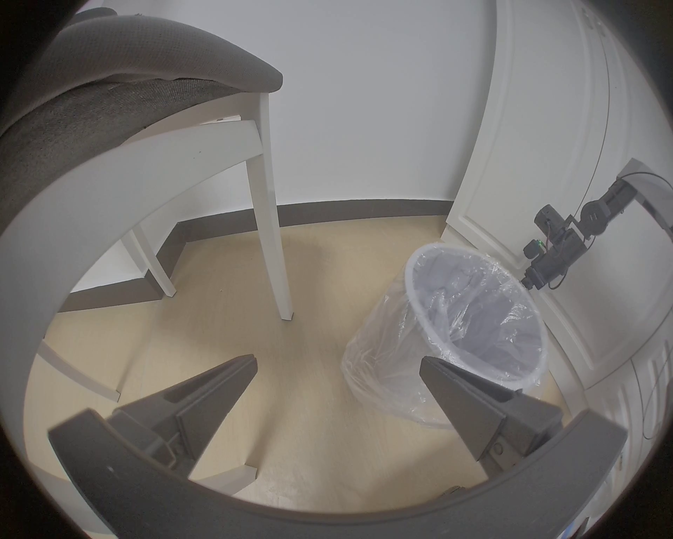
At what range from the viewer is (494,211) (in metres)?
0.469

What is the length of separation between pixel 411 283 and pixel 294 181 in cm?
57.4

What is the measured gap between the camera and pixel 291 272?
0.532 meters

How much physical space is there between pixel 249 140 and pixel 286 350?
1.216ft

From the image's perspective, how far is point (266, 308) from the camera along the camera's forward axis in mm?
432

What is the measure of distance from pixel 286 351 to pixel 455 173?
107.2 cm

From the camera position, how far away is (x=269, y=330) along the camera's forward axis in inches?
15.40

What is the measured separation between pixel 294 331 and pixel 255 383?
5.49 inches

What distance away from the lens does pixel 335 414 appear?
0.278 m

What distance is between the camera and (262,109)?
0.144 metres

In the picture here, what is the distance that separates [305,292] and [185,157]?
423 mm

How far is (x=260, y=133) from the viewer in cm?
16.0

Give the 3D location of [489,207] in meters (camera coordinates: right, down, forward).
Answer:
(0.515, -0.214, 0.482)

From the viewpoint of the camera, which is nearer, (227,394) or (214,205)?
(227,394)

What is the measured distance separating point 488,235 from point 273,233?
2.209 feet

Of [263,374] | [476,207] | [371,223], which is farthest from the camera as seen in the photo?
[371,223]

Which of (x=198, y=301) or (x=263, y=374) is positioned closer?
(x=263, y=374)

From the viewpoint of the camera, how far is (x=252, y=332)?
38.3cm

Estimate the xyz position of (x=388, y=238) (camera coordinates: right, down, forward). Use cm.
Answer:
(20.7, -13.1, 71.2)

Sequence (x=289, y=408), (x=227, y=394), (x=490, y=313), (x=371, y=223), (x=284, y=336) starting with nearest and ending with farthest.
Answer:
(x=227, y=394)
(x=490, y=313)
(x=289, y=408)
(x=284, y=336)
(x=371, y=223)

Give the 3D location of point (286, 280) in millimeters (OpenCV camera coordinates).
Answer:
(-98, 20, 343)

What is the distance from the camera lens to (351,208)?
0.749 m

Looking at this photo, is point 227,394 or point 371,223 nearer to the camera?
point 227,394
